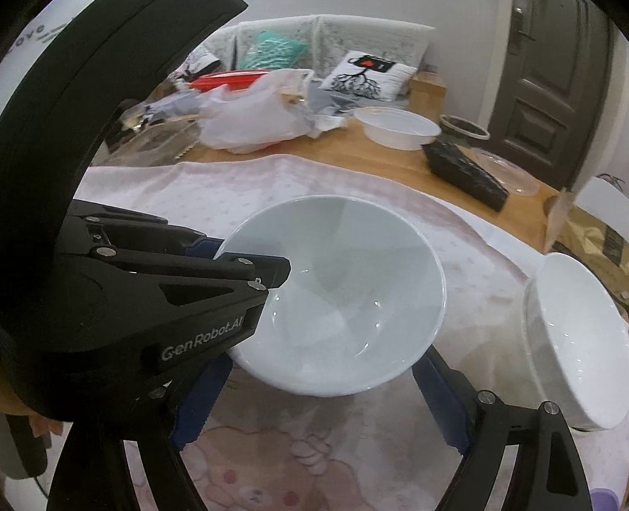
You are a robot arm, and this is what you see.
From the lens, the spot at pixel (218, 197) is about 269 millimetres away.
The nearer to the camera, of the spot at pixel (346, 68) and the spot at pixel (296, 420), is the spot at pixel (296, 420).
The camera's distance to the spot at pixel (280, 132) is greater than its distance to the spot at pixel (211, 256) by 172 millimetres.
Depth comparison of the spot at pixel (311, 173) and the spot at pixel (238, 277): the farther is the spot at pixel (311, 173).
